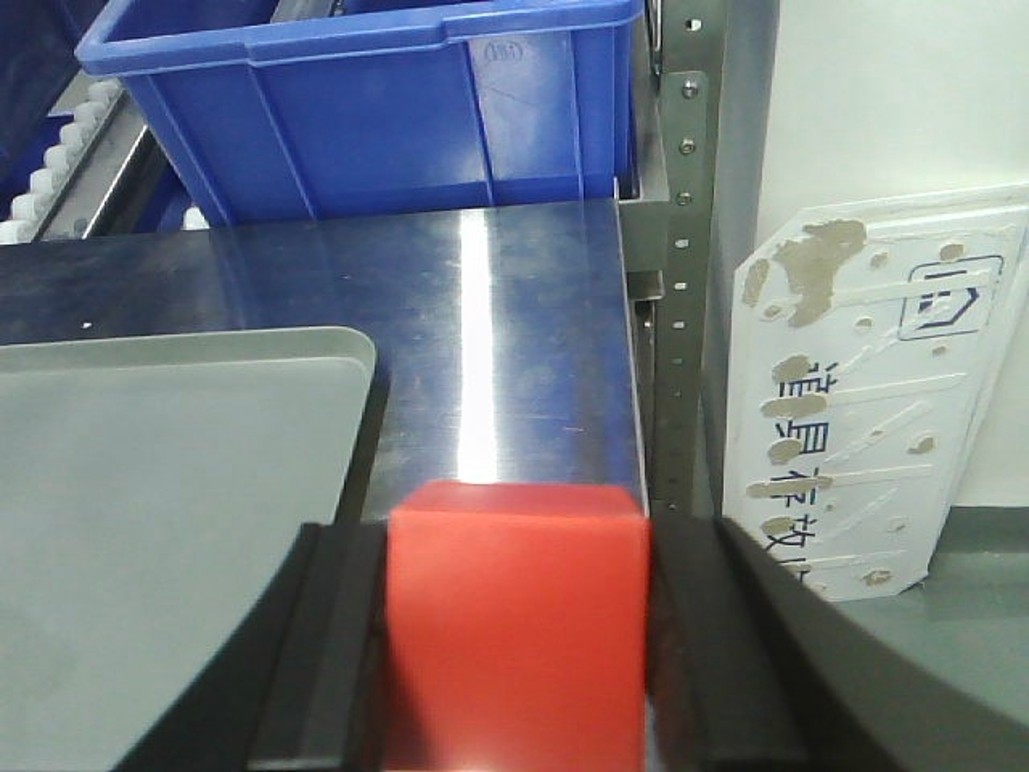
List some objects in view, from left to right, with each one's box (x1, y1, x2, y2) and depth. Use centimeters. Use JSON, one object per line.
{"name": "gray tray", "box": [0, 328, 375, 772], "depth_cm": 41.2}
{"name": "blue plastic bin", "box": [77, 0, 642, 225], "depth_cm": 53.0}
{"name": "white panel", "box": [724, 187, 1029, 600], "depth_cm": 89.7}
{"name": "white panel", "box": [757, 0, 1029, 505], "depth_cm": 76.4}

